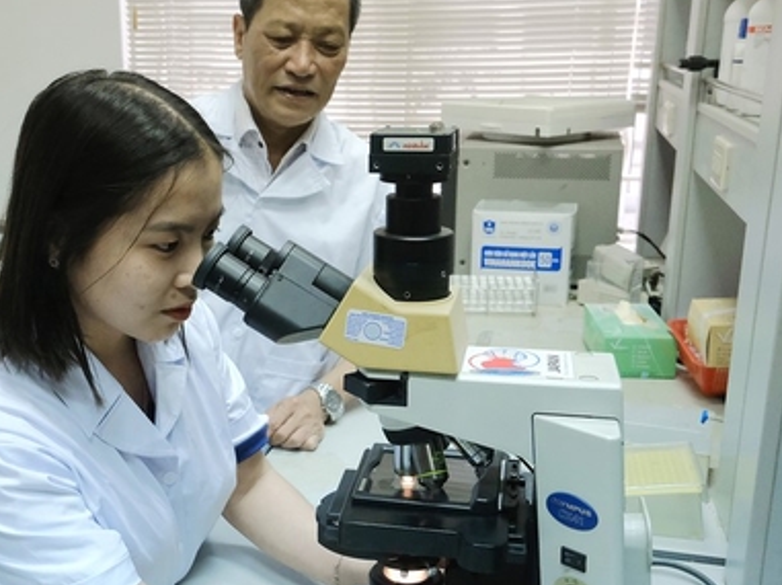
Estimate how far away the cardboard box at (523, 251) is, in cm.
230.3
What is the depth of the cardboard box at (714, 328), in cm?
167.3
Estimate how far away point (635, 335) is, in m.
1.823
